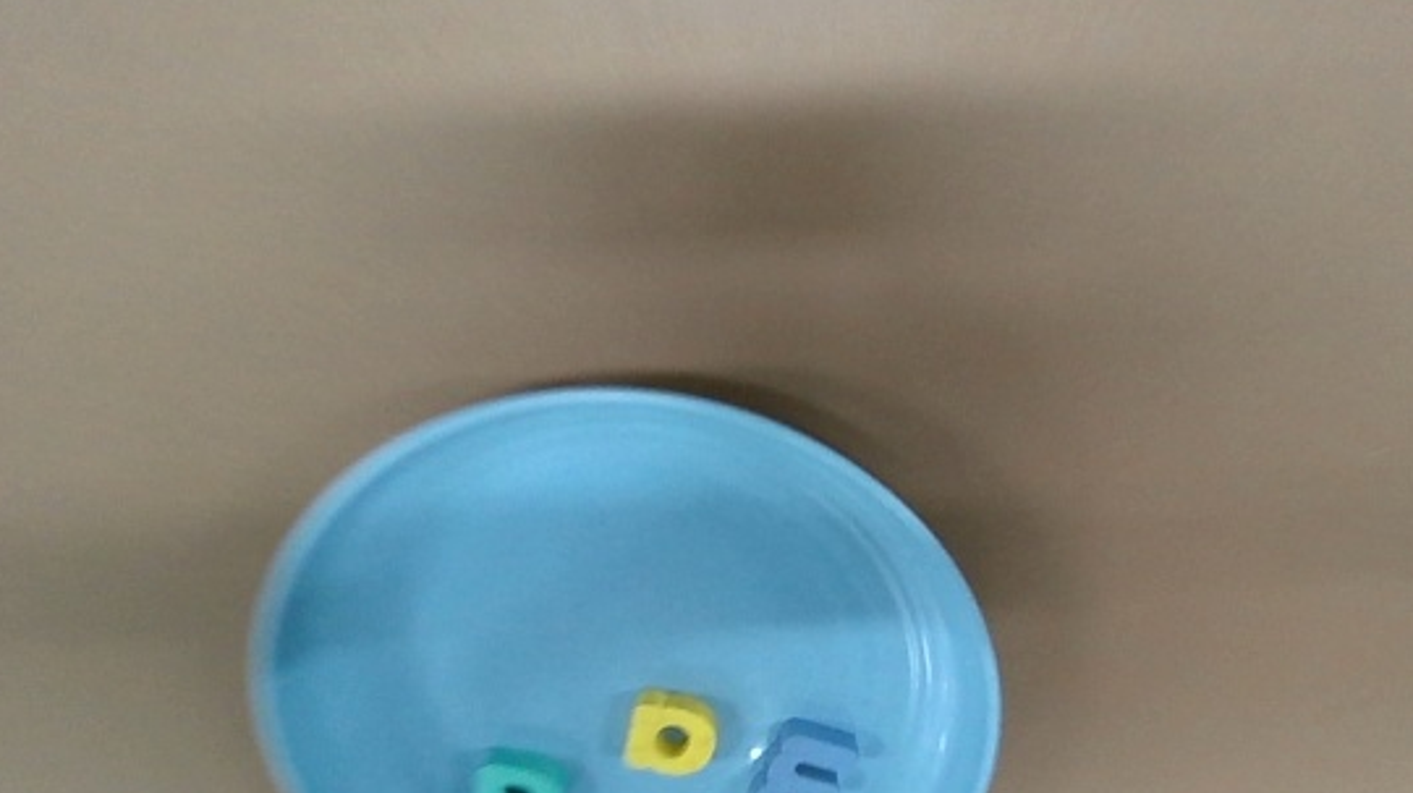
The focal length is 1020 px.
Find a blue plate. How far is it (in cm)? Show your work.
Pixel: (548, 577)
Edge pixels: (252, 688), (995, 688)
Span in pixels = 995 - 252 = 743 px
Actual span ≈ 19.6 cm
Distance from the camera = focal length × actual span / span in pixels = 1020 × 19.6 / 743 = 26.9 cm
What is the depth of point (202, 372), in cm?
25.9
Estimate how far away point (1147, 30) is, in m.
0.226
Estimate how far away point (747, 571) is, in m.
0.276
